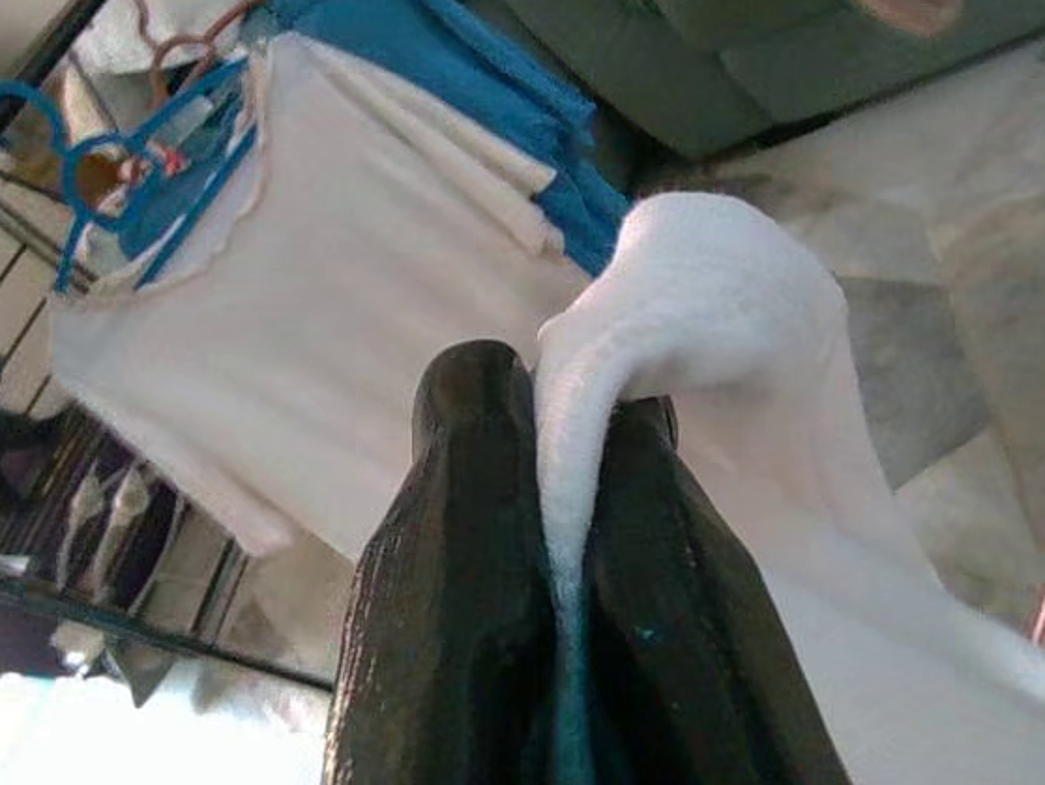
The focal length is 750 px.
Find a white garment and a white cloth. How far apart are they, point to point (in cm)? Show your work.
White garment: at (377, 235), depth ≈ 69.9 cm
White cloth: at (714, 313), depth ≈ 7.8 cm
Gap in the image plane ≈ 15.4 cm
Depth gap = 69.9 - 7.8 = 62.1 cm
Straight-line distance = sqrt(gap in the image plane^2 + depth gap^2) = sqrt(15.4^2 + 62.1^2) = 64.0 cm
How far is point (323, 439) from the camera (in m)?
0.751
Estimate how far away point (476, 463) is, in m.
0.066
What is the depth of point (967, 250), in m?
0.868
